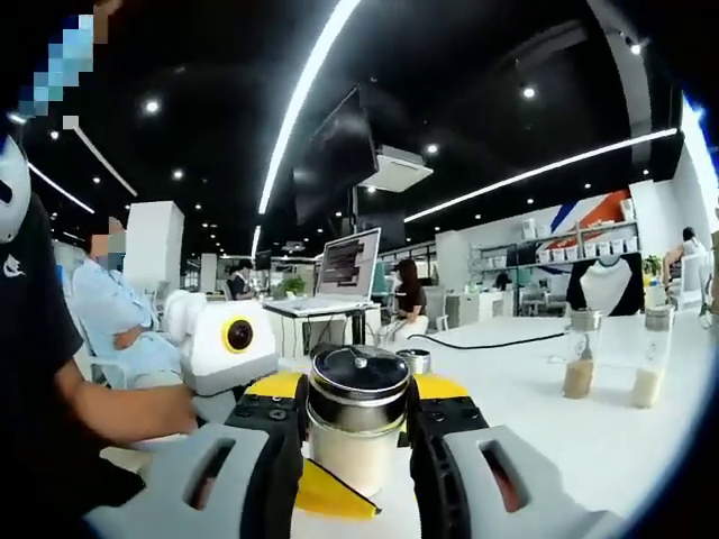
Operator: how far apart the spot at pixel (520, 153) and the spot at pixel (282, 135)
(A) 1.1 m
(B) 1.9 m
(C) 3.6 m
(D) 6.5 m
Robot: (C) 3.6 m
Operator: i need the depth for the spot at pixel (315, 126)
(A) 1.9 m
(B) 2.7 m
Robot: (B) 2.7 m
Operator: Which is the more faraway one, the spot at pixel (413, 265) or the spot at pixel (355, 250)?
(A) the spot at pixel (413, 265)
(B) the spot at pixel (355, 250)
Robot: (A) the spot at pixel (413, 265)
Operator: Please identify which of the spot at pixel (445, 229) and the spot at pixel (282, 135) is nearest the camera.
(A) the spot at pixel (282, 135)
(B) the spot at pixel (445, 229)
Robot: (A) the spot at pixel (282, 135)
Operator: Please report the distance between the lens and the spot at pixel (520, 153).
(A) 1.4 m
(B) 2.8 m
(C) 0.4 m
(D) 0.7 m
Robot: (B) 2.8 m
Operator: Determine the distance from the spot at pixel (445, 229) to the spot at pixel (342, 458).
(A) 6.4 m
(B) 15.8 m
(C) 10.0 m
Robot: (A) 6.4 m
